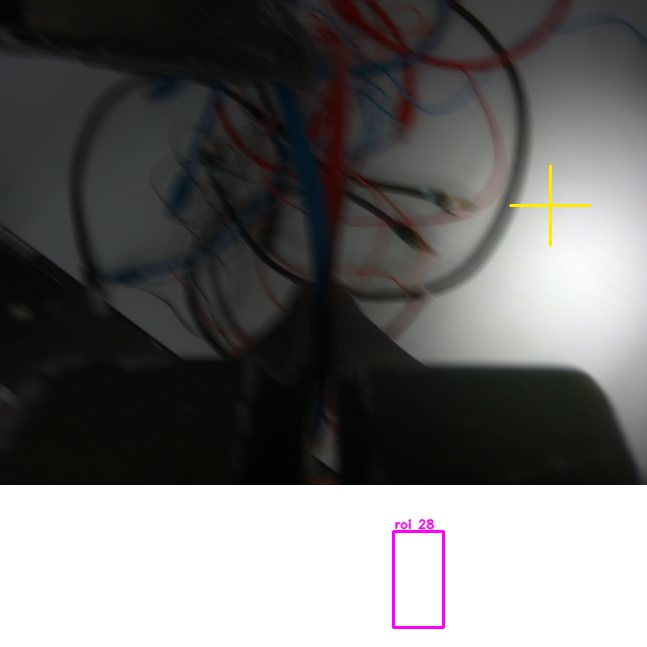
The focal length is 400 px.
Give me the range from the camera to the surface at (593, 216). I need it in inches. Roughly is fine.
13 inches

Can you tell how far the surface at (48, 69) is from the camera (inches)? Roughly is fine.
15 inches

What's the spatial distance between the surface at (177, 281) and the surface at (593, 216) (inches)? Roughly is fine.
14 inches

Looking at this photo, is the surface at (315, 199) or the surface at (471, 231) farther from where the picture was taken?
the surface at (471, 231)

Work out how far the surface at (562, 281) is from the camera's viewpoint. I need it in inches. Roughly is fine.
13 inches

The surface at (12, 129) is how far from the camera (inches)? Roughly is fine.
15 inches

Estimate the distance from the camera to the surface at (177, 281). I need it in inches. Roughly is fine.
14 inches

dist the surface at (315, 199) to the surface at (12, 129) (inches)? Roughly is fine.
16 inches

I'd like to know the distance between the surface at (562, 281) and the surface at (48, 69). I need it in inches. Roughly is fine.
20 inches

